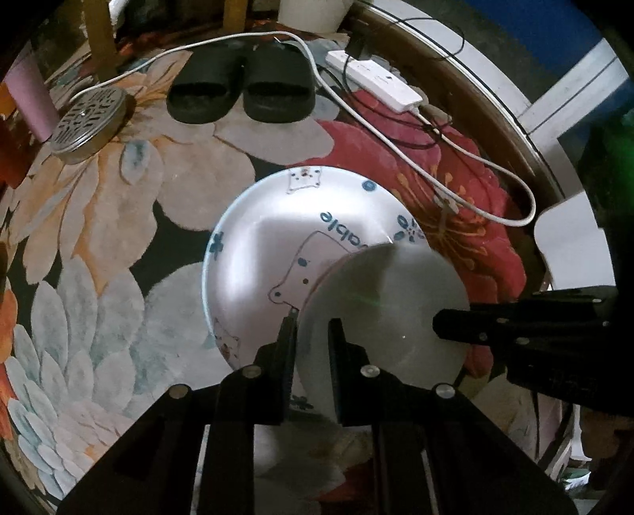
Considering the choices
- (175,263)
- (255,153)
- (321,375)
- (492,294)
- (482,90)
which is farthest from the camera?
(482,90)

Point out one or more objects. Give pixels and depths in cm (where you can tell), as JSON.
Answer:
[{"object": "flowered rug", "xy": [99, 246]}, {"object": "white cable", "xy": [476, 158]}, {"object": "white power strip", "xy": [377, 79], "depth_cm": 31.8}, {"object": "round metal tin", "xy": [89, 125]}, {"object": "printed bowl", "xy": [258, 246], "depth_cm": 17.7}]

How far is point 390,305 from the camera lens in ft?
0.472

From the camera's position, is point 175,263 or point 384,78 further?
point 384,78

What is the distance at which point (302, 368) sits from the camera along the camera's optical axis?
0.117 metres

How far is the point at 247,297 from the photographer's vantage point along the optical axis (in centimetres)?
16.7

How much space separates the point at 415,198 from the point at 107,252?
360mm

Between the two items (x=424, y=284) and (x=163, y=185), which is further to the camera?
(x=163, y=185)

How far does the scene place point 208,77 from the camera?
0.214m

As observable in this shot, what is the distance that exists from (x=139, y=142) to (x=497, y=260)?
20.54 inches

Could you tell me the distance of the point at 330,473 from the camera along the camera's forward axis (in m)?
0.167

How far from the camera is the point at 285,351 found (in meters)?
0.093

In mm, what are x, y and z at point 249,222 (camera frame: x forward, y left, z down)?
(171, 49, -30)

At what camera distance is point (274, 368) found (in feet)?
0.276

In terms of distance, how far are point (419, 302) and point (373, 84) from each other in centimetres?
36.6

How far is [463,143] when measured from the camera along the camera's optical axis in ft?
1.215

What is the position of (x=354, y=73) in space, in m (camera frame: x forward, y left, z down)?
(0.319, -0.064, -0.326)

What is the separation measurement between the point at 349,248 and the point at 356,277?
0.252ft
